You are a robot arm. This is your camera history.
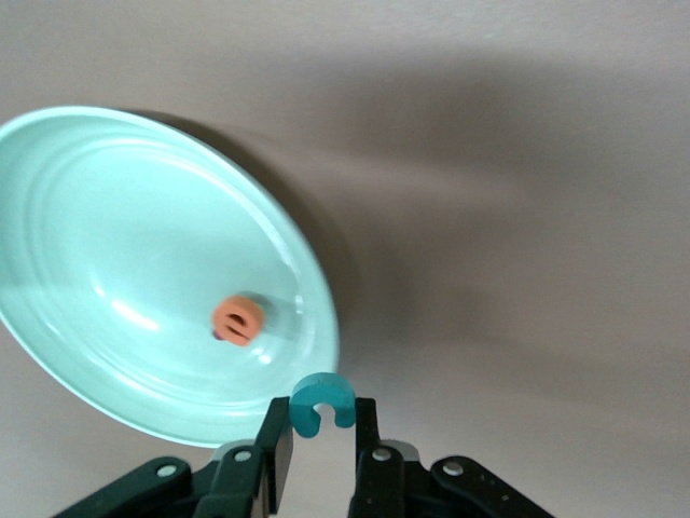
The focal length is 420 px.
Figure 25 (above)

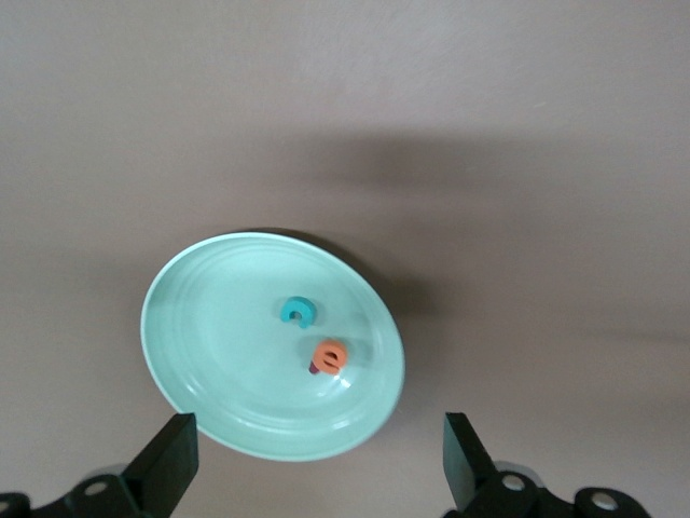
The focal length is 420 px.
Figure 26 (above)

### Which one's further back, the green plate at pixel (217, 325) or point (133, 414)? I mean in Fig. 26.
Point (133, 414).

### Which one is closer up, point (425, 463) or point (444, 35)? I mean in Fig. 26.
Point (444, 35).

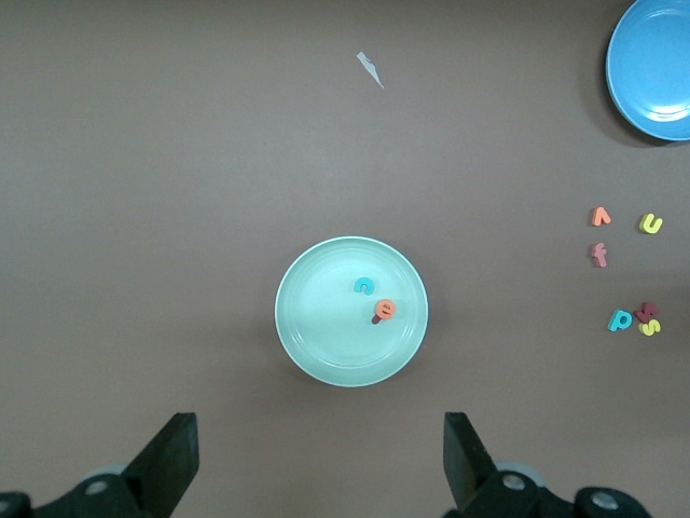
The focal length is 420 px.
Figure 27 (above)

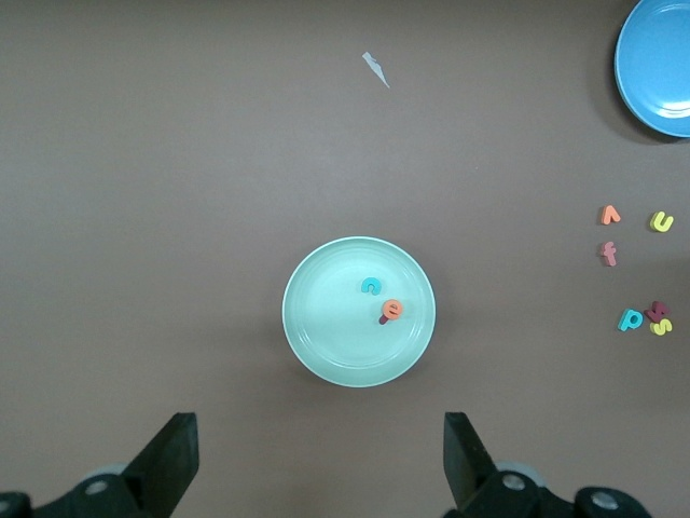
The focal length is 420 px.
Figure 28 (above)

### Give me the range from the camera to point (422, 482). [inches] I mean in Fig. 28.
23.0 in.

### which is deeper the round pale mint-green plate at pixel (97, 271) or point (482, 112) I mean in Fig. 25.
The round pale mint-green plate at pixel (97, 271).

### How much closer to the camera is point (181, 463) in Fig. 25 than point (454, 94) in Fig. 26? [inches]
5.3 in.

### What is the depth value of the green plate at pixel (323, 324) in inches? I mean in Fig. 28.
21.9 in.

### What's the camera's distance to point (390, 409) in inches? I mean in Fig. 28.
22.6 in.

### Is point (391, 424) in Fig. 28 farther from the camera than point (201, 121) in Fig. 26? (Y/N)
Y.

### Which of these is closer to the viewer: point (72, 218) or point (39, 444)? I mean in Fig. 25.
Point (72, 218).

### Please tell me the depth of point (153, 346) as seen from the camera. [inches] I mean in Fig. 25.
9.8 in.

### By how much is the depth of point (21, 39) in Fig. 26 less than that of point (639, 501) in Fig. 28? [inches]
12.9 in.

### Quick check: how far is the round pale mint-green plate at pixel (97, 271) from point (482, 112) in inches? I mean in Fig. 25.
8.3 in.

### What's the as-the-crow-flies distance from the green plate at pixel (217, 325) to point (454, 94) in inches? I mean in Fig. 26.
9.2 in.

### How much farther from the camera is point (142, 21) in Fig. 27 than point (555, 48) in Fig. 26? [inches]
11.6 in.

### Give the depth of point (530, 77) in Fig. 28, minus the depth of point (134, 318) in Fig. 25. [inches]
11.9 in.

